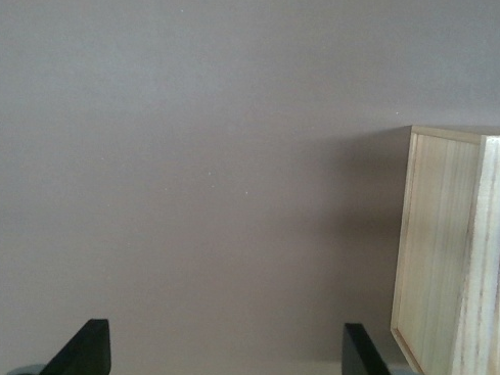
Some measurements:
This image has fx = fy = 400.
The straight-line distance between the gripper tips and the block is 0.386 meters.
